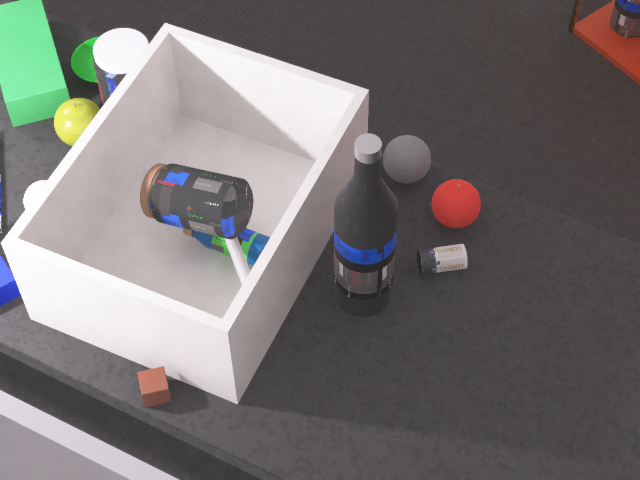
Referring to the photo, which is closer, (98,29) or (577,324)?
(577,324)

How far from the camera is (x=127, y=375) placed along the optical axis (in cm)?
151.7

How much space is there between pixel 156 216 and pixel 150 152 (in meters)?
0.180

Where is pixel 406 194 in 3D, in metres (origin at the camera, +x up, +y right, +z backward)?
(0.063, 0.120, -1.678)

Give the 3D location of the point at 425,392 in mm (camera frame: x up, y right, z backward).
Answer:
(-189, 130, -1498)

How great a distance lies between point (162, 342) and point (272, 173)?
35.2 cm

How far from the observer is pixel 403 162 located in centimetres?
164.0

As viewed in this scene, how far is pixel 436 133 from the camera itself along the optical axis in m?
2.535

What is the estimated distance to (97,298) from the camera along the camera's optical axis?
4.696 feet

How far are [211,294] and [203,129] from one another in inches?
11.20

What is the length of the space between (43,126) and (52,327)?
0.347 meters

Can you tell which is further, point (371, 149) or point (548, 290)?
point (548, 290)

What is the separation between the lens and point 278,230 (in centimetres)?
143.4

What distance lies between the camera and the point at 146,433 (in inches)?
84.22

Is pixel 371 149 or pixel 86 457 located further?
pixel 371 149

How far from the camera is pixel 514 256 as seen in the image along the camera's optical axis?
161.6cm

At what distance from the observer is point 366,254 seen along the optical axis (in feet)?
4.752
